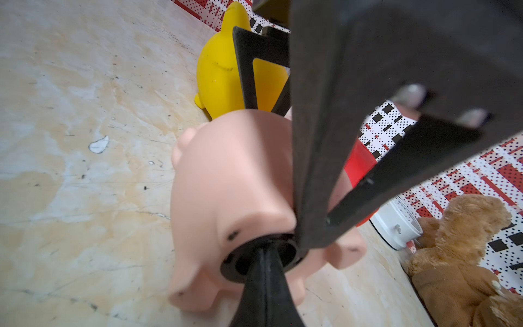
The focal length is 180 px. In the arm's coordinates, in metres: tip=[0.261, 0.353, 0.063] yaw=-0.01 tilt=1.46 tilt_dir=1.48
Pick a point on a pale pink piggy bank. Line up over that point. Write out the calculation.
Pale pink piggy bank: at (231, 198)
Going straight down, the gripper lands at: (264, 264)
Error right in the picture ≈ -0.037 m
Error up in the picture ≈ 0.000 m
Picture right, in the arm's axes = (cos(yaw), sin(yaw)) = (cos(-0.01), sin(-0.01)) = (1.000, -0.010)
Picture up, in the arm's axes = (-sin(yaw), cos(yaw)) = (0.010, 1.000)
Move = error right × picture right + error up × picture up = -0.037 × (1.000, -0.010) + 0.000 × (0.010, 1.000) = (-0.037, 0.000) m
Target = tip + move = (0.261, 0.353) + (-0.037, 0.000) = (0.224, 0.353) m
Distance to move = √((-0.037)² + 0.000²) = 0.037 m
Lined up before moving (within 0.02 m)? 0.037 ≥ 0.02, so no
